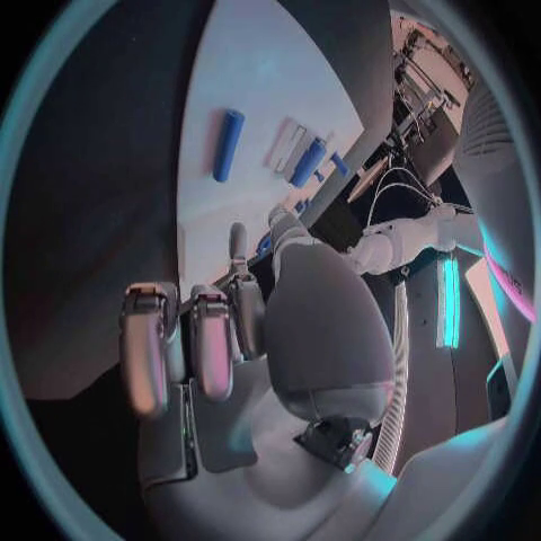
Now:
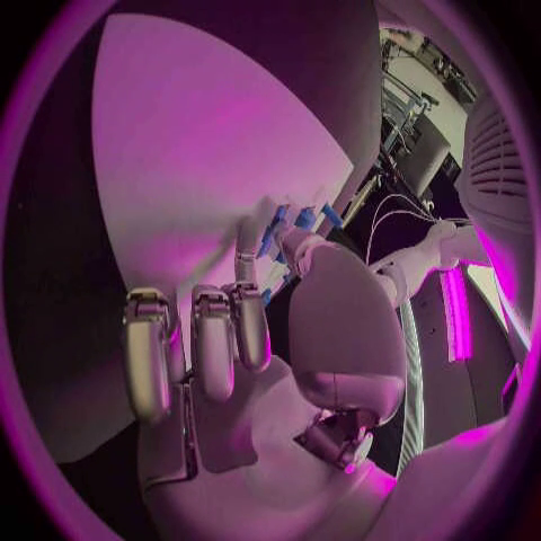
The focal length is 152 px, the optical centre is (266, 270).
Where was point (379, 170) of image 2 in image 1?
[390, 149]
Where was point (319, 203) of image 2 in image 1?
[330, 147]
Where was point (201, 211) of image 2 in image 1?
[248, 106]
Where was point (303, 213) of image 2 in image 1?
[317, 142]
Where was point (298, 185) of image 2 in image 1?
[314, 120]
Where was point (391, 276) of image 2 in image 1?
[389, 237]
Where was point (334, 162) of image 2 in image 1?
[345, 115]
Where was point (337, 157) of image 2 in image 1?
[349, 111]
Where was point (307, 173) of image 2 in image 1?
[322, 113]
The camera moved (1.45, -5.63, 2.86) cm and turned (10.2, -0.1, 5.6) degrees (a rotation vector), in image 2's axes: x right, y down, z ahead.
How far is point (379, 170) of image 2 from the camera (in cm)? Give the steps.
Same point in image 1: (390, 149)
Lens distortion: too large to triangulate
Depth by eye ≈ 65.7 cm
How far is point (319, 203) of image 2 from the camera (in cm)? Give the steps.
Same point in image 1: (330, 147)
Lens distortion: too large to triangulate
Depth by eye ≈ 22.8 cm
